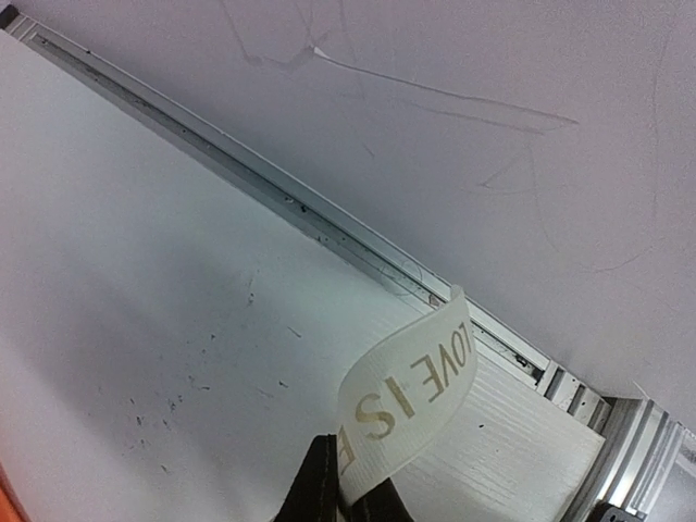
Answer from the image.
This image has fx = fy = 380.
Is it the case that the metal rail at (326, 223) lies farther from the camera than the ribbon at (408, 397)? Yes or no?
Yes
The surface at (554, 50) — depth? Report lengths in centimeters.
7.6 centimeters, roughly.
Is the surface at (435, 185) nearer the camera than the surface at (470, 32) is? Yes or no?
No
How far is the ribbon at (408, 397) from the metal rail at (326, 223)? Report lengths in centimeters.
Just about 16.7 centimeters.
